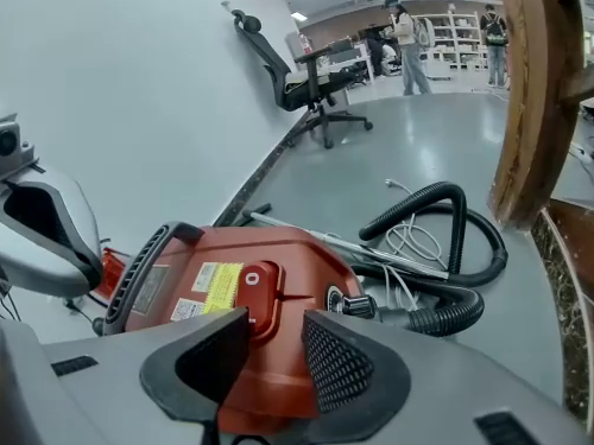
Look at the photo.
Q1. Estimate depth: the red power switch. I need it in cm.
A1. 12.4

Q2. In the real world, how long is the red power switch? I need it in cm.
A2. 5.1

